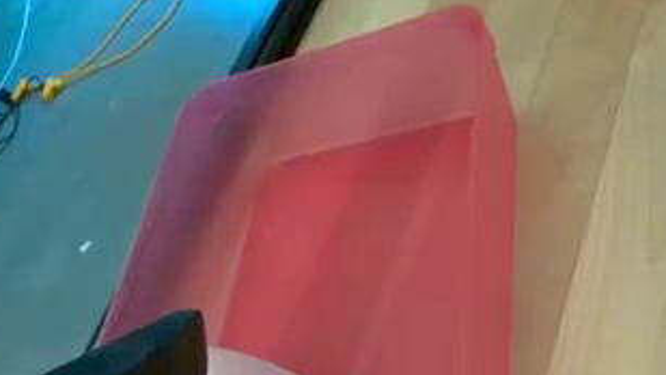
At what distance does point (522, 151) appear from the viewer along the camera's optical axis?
1.169 ft

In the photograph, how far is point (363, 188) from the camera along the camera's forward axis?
15.82 inches

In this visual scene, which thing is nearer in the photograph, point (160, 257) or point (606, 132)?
point (606, 132)

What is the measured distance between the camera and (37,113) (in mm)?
2721

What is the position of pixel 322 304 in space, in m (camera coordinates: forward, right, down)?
(0.370, -0.005, 0.063)

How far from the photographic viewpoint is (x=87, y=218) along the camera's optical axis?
7.031 feet

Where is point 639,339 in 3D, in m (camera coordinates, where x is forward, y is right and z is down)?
(0.272, 0.125, 0.062)

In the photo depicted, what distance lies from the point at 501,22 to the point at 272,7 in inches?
7.72

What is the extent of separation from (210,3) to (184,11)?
130mm

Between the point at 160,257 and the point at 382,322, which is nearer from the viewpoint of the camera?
the point at 382,322

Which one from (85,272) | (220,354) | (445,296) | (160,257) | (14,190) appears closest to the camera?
(220,354)

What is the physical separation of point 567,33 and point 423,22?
10.2 cm

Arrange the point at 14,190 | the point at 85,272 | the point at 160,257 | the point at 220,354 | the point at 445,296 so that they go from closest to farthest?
the point at 220,354
the point at 445,296
the point at 160,257
the point at 85,272
the point at 14,190

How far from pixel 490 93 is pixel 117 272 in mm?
1740

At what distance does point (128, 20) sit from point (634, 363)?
8.975 ft

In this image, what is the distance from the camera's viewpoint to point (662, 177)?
305mm

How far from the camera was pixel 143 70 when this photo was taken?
247.0 centimetres

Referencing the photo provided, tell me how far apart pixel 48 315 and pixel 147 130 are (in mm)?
629

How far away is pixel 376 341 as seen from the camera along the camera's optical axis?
340mm

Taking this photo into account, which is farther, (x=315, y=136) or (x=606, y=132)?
(x=315, y=136)

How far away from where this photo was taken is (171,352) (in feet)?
0.308

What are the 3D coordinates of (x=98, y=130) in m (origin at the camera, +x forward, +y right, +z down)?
(2.399, -0.776, -0.188)

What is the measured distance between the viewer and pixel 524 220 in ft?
1.094
